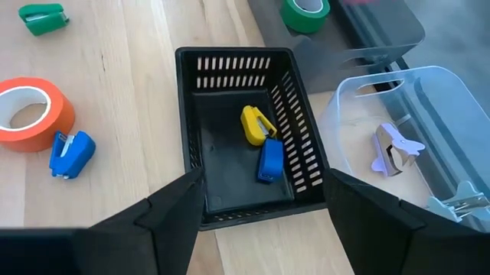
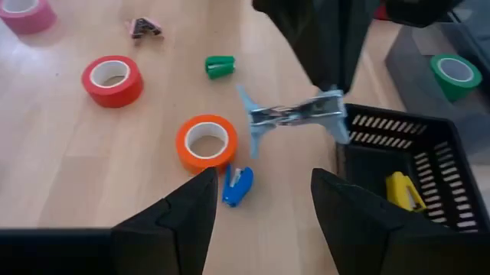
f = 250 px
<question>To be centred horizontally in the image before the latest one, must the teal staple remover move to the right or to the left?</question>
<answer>right</answer>
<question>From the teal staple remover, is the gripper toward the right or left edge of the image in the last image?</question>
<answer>left</answer>
